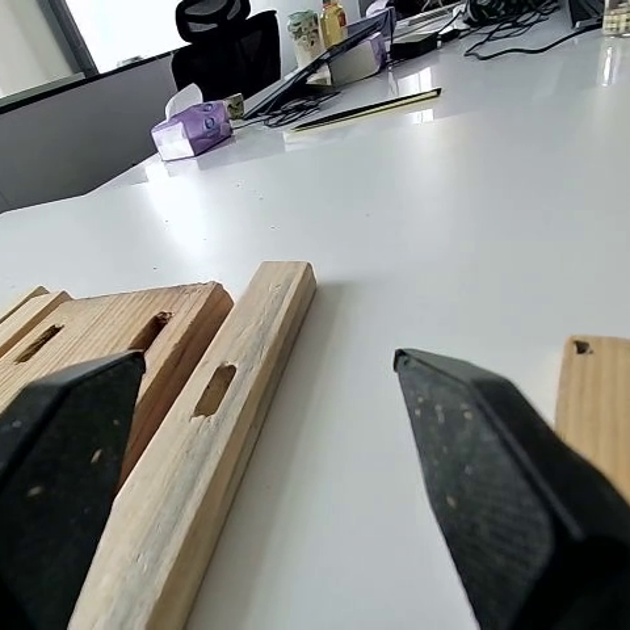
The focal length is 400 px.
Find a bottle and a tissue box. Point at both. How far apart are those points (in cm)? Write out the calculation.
Bottle: at (335, 25), depth ≈ 101.9 cm
Tissue box: at (194, 130), depth ≈ 70.5 cm
Gap across the image ≈ 52.1 cm
Depth gap = 101.9 − 70.5 = 31.4 cm
Straight-line distance = √(gap across the image² + depth gap²) = √(52.1² + 31.4²) = 60.8 cm
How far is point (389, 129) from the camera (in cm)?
47.6
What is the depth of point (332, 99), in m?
0.744
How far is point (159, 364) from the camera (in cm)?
19.2
